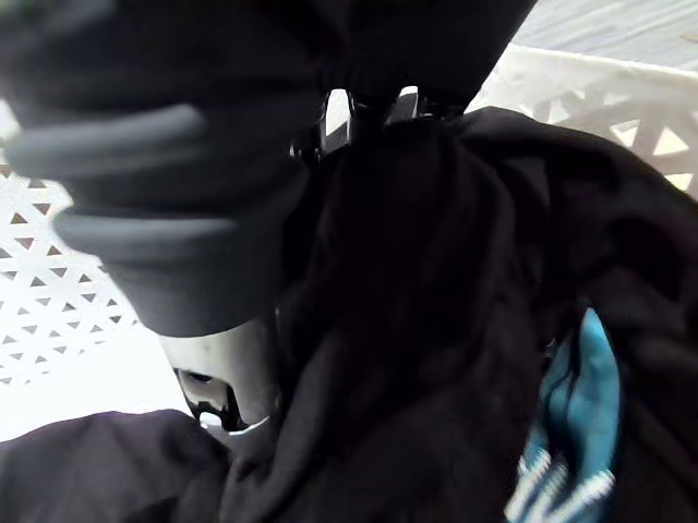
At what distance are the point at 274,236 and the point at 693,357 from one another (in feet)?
0.432

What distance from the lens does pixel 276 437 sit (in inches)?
2.81

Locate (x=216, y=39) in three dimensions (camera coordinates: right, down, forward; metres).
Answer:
(-0.013, -0.025, 0.035)

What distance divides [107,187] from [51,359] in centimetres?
21.8

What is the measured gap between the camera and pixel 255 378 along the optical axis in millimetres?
63

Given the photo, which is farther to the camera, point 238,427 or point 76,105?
point 238,427

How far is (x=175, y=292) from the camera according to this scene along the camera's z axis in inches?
2.02

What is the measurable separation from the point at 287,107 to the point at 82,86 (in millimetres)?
23

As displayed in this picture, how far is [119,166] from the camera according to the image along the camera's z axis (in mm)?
39

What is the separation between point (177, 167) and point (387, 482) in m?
0.075

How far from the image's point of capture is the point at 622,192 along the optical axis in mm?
119

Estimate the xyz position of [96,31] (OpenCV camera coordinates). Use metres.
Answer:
(-0.023, -0.023, 0.031)

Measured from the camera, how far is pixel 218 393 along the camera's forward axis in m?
0.062

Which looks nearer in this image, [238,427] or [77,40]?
[77,40]

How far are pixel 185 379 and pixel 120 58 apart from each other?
49 mm

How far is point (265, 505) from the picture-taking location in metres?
0.076

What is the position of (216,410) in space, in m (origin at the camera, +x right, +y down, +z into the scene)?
(-0.024, 0.027, 0.064)

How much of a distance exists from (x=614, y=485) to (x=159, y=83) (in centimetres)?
14.5

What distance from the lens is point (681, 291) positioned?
11.2 cm

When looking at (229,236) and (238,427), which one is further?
(238,427)

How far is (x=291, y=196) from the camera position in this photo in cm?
5.2
